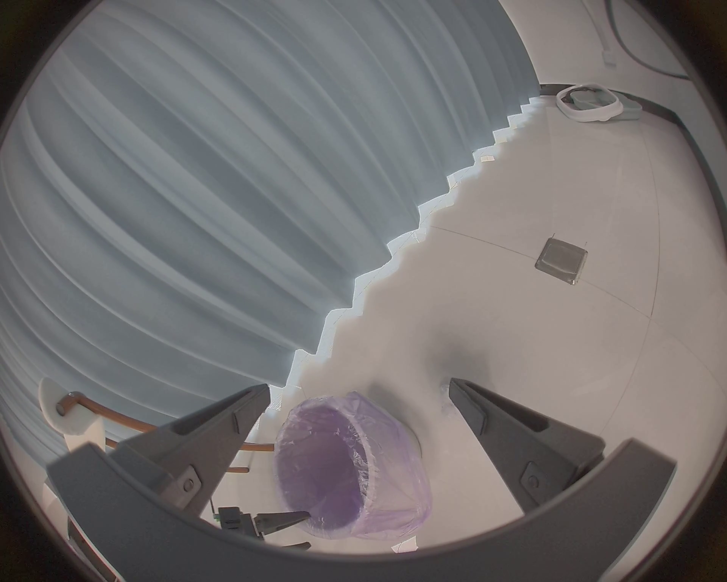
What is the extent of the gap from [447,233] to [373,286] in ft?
1.05

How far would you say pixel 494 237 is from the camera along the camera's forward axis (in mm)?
495

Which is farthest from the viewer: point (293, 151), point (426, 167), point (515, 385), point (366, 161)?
point (426, 167)

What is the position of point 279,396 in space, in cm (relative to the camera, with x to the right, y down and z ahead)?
(-34.8, 43.5, 71.6)

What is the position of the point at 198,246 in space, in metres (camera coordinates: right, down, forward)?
(-0.443, -0.120, 0.421)

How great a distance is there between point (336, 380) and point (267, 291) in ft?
1.18

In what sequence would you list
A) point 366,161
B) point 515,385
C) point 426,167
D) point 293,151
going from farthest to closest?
point 426,167, point 366,161, point 293,151, point 515,385

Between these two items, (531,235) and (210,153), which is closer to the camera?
(210,153)

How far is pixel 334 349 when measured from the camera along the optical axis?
2.203 feet

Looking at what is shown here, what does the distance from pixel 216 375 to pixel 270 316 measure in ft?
1.09

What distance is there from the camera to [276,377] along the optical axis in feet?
2.18

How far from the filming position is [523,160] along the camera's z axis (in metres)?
0.53

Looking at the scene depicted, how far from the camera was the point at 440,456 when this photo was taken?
321mm

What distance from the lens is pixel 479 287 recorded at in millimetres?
463

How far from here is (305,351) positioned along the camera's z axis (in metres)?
0.69

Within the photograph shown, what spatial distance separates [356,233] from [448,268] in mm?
301

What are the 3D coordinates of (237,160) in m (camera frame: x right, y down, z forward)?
(-0.324, -0.339, 0.389)

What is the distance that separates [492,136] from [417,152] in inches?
17.71

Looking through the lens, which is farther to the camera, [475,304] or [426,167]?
[426,167]

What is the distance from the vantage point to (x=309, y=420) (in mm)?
343

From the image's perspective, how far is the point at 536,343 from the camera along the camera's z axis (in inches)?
12.51

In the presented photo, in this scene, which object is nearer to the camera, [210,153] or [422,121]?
[210,153]

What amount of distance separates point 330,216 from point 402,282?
1.008 ft
